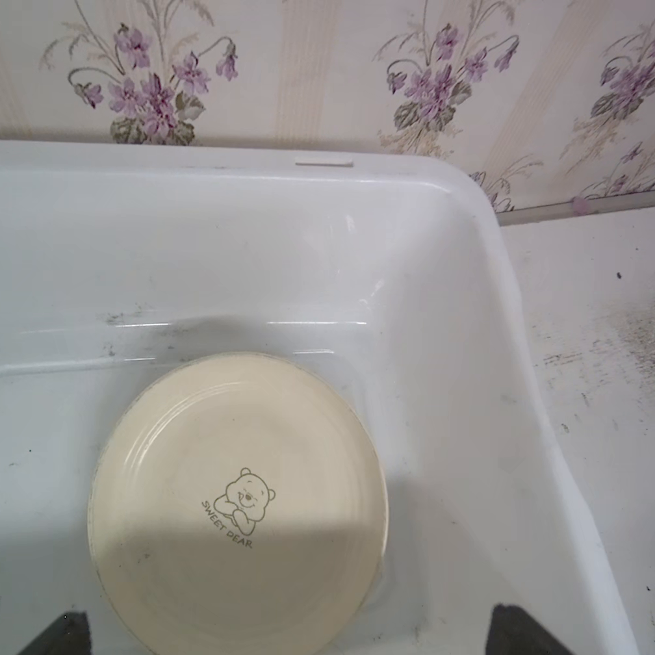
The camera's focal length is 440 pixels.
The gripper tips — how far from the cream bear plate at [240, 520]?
Looks like 178 millimetres.
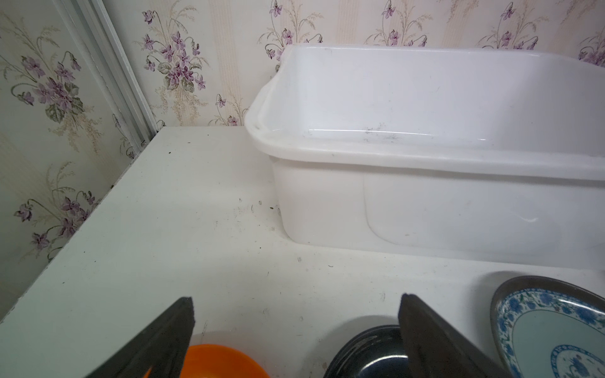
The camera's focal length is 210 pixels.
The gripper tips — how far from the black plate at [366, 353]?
Looks like 113 millimetres.
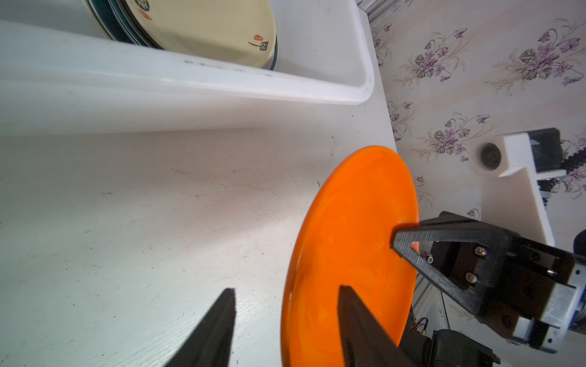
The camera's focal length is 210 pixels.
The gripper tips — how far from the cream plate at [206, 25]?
Looks like 268 millimetres.
